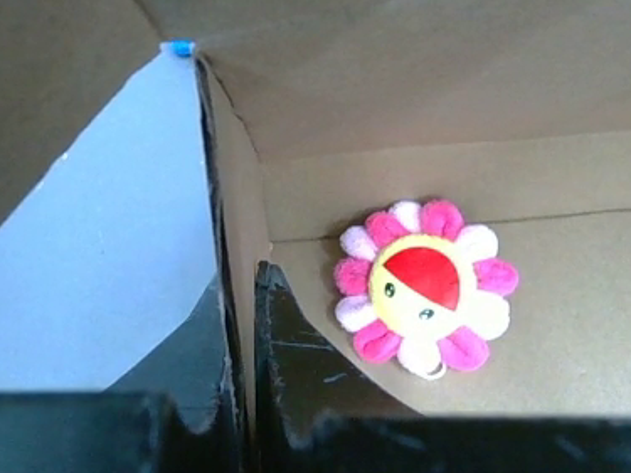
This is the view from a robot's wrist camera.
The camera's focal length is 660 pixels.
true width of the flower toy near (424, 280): 6.6 cm
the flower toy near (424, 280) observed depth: 24.5 cm
